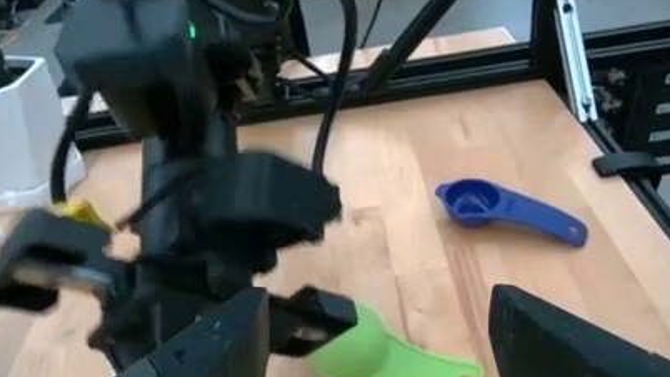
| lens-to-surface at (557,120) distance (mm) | 605 |
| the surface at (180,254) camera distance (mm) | 246 |
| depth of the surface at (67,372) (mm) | 425 |
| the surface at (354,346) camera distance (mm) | 375 |
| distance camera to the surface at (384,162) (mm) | 590 |
